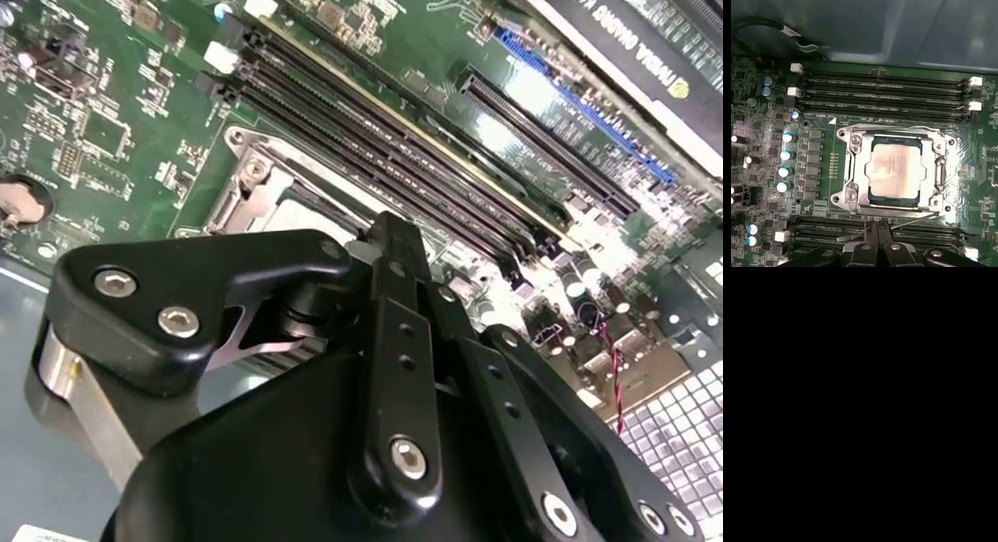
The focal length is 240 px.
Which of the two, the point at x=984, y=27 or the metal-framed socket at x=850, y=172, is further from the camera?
The metal-framed socket at x=850, y=172.
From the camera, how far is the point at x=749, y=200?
About 19 cm.
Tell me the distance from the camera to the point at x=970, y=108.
About 19 cm.
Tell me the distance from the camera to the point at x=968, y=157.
About 20 cm.
